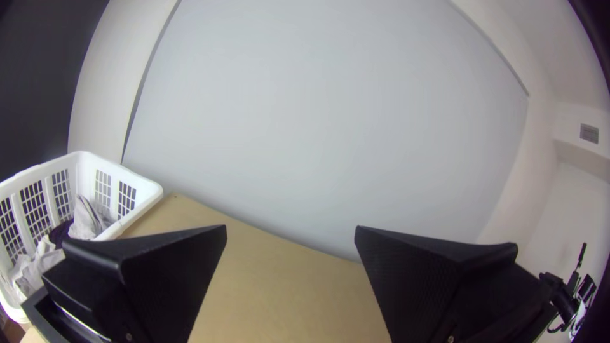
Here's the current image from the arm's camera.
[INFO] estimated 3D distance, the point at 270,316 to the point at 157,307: 38.9 centimeters
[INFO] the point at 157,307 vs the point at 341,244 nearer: the point at 157,307
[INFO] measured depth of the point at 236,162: 77.1 centimeters
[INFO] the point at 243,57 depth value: 67.9 centimeters
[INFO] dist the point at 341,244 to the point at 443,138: 61.1 centimeters
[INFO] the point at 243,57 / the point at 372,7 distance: 53.4 centimeters
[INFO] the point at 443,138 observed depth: 72.8 centimeters
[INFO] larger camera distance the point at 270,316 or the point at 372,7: the point at 372,7
